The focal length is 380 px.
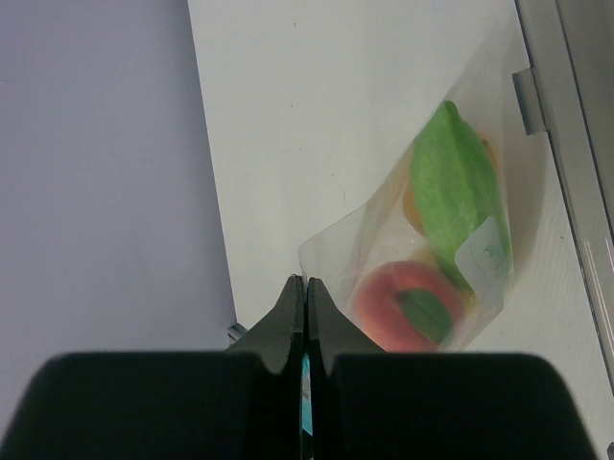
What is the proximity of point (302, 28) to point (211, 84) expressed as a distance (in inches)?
9.61

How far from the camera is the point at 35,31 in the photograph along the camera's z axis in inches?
20.54

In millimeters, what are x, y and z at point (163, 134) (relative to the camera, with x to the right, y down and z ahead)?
(-262, -177, 666)

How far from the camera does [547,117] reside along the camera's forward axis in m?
0.190

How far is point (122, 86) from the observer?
60.7cm

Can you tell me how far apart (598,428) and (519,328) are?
0.094 metres

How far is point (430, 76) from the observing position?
33.0 cm

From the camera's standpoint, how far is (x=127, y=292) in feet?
2.243

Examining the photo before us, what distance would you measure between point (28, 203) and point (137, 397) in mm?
670

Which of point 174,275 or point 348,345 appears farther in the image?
point 174,275

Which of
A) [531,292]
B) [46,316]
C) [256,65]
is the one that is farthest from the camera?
[46,316]

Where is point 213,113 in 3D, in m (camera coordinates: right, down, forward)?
(-0.167, -0.207, 0.641)

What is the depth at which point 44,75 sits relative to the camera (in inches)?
21.16

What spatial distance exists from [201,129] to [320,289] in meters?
0.658

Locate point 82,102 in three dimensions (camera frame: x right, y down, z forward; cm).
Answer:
(-35.3, -20.5, 57.5)

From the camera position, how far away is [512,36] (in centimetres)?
27.4

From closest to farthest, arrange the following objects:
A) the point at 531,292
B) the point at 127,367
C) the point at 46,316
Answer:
1. the point at 127,367
2. the point at 531,292
3. the point at 46,316

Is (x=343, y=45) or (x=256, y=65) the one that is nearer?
(x=343, y=45)

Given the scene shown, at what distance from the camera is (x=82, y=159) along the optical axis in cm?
59.2

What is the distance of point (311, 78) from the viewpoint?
0.440 metres

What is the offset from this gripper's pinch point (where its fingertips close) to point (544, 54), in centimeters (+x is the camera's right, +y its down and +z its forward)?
(12.0, -11.0, 3.8)

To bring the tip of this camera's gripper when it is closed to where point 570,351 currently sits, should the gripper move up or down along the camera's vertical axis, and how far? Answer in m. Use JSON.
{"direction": "down", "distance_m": 0.076}

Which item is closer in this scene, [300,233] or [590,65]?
[590,65]

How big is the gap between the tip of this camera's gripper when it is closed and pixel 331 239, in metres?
0.320

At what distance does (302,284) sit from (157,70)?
64.1 centimetres

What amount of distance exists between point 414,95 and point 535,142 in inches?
4.50

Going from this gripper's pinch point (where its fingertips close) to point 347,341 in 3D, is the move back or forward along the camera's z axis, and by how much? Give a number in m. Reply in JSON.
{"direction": "back", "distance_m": 0.066}
